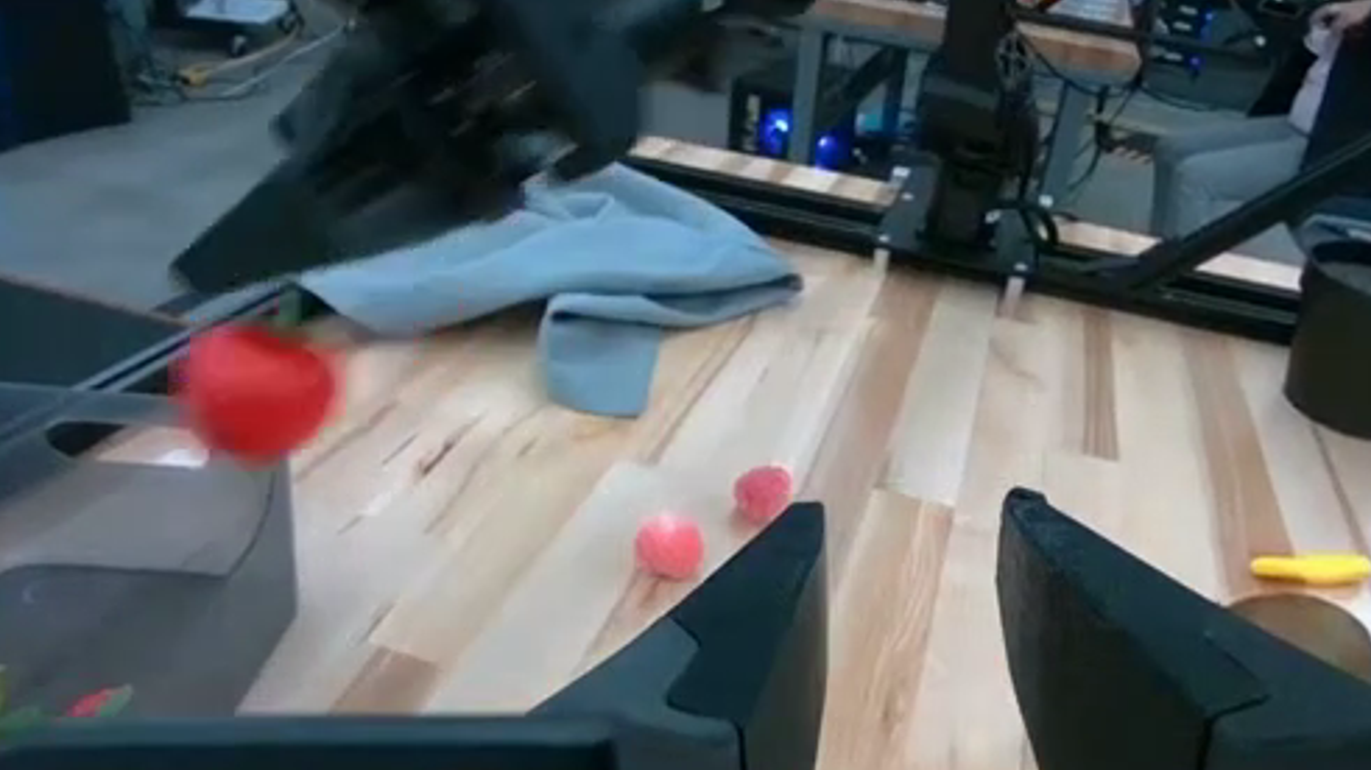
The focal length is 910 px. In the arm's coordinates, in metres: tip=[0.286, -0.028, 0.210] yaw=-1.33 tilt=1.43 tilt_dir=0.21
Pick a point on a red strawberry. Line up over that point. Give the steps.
Red strawberry: pixel (252, 380)
Going straight down, the gripper lands: below the picture
Offset right in the picture ≈ -0.151 m
Offset up in the picture ≈ 0.122 m
Picture right, in the arm's axes = (cos(yaw), sin(yaw)) = (cos(-1.33), sin(-1.33)) = (0.238, -0.971)
Picture up, in the arm's axes = (-sin(yaw), cos(yaw)) = (0.971, 0.238)
Move = offset right × picture right + offset up × picture up = -0.151 × (0.238, -0.971) + 0.122 × (0.971, 0.238) = (0.083, 0.176) m
Goal = tip + move = (0.286, -0.028) + (0.083, 0.176) = (0.369, 0.148) m
Distance to move = √(0.083² + 0.176²) = 0.195 m
Already lined up (within 0.02 m)? 0.195 ≥ 0.02, so no
